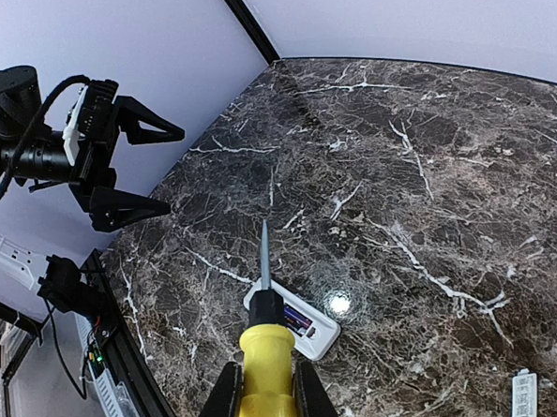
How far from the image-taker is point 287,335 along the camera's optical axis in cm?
10.1

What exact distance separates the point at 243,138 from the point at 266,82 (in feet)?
0.672

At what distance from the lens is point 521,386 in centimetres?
19.7

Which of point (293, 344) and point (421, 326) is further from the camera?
point (421, 326)

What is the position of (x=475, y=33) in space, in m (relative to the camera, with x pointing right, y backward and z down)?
(0.333, -0.416, -0.294)

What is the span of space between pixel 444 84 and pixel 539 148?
0.204 m

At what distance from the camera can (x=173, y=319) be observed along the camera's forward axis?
1.512 feet

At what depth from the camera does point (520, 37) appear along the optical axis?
35.8 centimetres

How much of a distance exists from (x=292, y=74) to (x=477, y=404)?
0.732 meters

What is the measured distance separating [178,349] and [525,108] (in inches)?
24.24

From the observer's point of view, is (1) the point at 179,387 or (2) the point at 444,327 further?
(1) the point at 179,387

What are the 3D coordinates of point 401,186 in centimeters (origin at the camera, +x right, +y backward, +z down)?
(16.1, -39.9, -2.9)

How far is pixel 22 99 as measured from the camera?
8.76 inches

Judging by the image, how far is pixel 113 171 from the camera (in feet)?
1.051

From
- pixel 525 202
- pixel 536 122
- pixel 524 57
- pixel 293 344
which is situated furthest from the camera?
pixel 524 57

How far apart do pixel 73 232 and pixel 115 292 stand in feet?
0.757

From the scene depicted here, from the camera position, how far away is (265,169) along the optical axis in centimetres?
55.9

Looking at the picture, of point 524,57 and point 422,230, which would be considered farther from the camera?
point 524,57

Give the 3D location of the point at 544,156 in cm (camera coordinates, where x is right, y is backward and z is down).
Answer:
(33.7, -30.8, -6.7)

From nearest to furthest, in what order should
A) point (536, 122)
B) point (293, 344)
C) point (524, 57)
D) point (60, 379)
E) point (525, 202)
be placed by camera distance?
point (293, 344), point (525, 202), point (536, 122), point (524, 57), point (60, 379)

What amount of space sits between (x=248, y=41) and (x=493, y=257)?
813 mm

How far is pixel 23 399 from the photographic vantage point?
0.531 metres

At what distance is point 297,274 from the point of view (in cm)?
40.2
